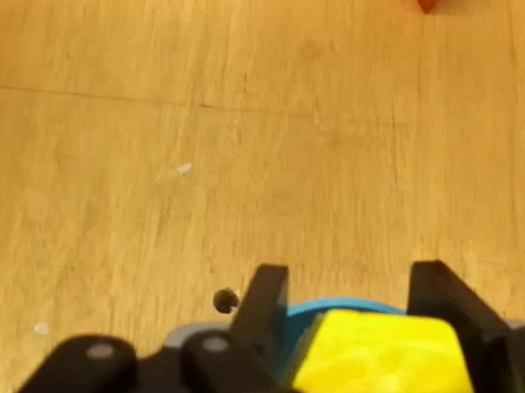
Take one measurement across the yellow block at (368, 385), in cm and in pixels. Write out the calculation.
Physical size ≈ 3.3 cm
Endpoints: (293, 385), (471, 387)
Size in pixels = sqrt((471 - 293)^2 + (387 - 385)^2) = 178 px
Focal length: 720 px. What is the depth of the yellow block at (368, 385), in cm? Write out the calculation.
Distance from the camera = focal length * physical size / size in pixels = 720 * 3.3 / 178 = 13.3 cm
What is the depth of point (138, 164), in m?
0.286
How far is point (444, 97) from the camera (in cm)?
30.2
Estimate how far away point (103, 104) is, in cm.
29.3
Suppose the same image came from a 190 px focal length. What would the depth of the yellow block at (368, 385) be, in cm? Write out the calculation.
Distance from the camera = focal length * physical size / size in pixels = 190 * 3.3 / 178 = 3.5 cm
